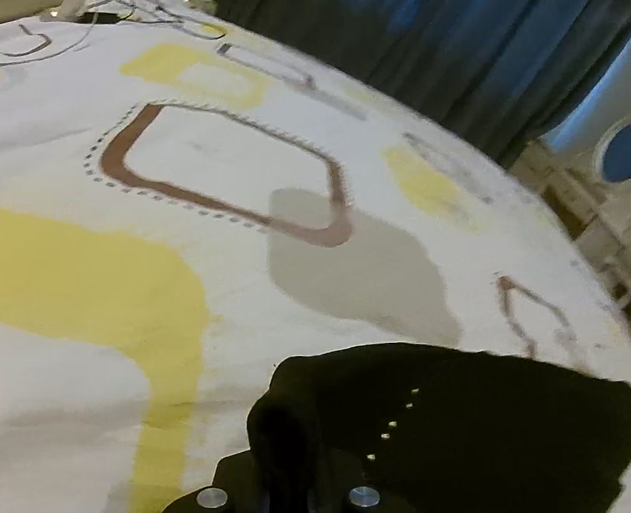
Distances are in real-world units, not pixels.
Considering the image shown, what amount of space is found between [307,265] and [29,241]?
0.632ft

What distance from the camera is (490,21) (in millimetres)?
2323

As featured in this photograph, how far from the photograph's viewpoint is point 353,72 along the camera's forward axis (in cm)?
264.2

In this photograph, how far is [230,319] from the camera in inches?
8.35

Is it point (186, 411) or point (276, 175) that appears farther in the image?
point (276, 175)

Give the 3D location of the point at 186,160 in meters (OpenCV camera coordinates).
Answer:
(-0.110, -0.087, 0.317)

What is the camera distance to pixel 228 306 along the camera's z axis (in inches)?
8.61

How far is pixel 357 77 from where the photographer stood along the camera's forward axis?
8.736ft

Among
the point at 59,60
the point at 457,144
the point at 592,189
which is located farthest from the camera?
the point at 592,189

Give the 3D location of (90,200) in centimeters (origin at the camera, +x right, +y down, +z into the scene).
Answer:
(-14.7, -4.3, 22.4)

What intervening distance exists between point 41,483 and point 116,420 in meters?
0.044

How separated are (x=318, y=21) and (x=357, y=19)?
278 mm

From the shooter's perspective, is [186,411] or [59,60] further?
[59,60]

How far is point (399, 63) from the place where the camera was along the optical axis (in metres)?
2.596

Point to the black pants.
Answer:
(475,427)

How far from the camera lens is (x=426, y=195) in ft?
1.923

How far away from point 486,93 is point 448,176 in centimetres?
250.7

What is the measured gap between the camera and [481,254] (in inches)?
20.73
